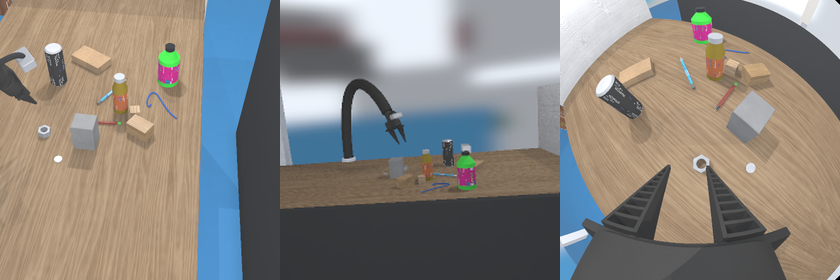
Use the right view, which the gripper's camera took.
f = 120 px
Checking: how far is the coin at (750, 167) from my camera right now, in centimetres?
It's about 24.6 cm away.

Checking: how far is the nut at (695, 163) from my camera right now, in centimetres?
It's about 24.2 cm away.

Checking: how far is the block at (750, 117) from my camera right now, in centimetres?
It's about 18.4 cm away.

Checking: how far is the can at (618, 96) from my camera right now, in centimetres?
It's about 19.9 cm away.

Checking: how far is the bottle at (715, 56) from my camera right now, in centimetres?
It's about 21.7 cm away.

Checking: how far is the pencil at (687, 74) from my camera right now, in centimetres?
It's about 30.2 cm away.

